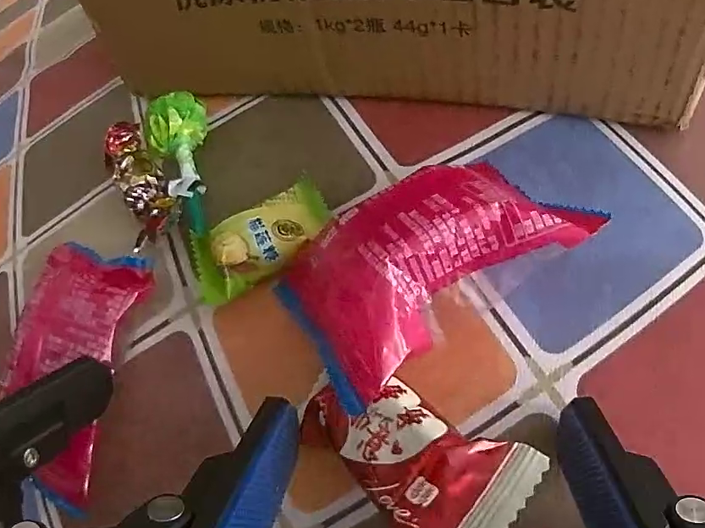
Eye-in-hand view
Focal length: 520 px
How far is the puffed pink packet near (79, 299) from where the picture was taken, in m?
Roughly 0.133 meters
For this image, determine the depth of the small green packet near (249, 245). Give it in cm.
Roughly 13.9 centimeters
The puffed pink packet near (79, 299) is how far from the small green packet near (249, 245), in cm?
Roughly 5.9 centimeters
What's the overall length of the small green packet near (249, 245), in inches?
Roughly 1.7 inches
